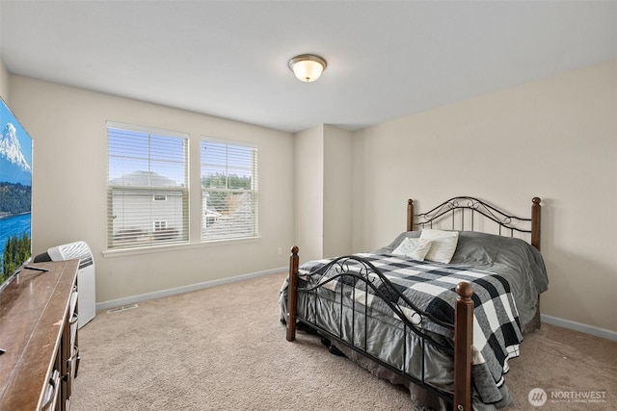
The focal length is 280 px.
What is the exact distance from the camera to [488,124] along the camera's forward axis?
10.3 feet

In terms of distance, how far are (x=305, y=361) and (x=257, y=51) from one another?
8.16 feet

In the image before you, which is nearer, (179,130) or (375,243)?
(179,130)

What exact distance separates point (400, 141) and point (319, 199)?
4.82 ft

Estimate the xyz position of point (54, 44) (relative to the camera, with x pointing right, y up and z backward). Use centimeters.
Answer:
(-198, 126, -218)

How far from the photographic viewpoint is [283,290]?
269cm

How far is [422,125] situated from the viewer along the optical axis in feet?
12.3

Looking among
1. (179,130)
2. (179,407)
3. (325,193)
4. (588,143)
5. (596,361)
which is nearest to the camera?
(179,407)

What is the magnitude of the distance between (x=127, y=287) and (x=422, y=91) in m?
4.08

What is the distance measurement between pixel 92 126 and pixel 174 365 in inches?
105

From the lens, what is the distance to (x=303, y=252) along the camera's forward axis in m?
4.71

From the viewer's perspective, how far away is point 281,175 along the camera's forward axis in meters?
4.71

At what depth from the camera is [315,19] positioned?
188 cm

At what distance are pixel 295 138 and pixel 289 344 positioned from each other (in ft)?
11.2

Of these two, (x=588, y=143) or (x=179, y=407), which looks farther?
(x=588, y=143)

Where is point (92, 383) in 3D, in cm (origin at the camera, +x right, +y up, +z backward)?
(-146, -120, -188)

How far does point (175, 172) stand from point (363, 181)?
278cm

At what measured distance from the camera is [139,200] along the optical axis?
3.40m

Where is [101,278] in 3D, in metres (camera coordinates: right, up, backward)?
(-2.32, -0.82, -3.13)

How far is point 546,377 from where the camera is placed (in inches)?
76.0

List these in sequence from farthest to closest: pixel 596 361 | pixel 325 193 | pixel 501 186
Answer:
pixel 325 193 → pixel 501 186 → pixel 596 361

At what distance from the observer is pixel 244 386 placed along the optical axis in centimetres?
186

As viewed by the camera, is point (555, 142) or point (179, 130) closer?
point (555, 142)
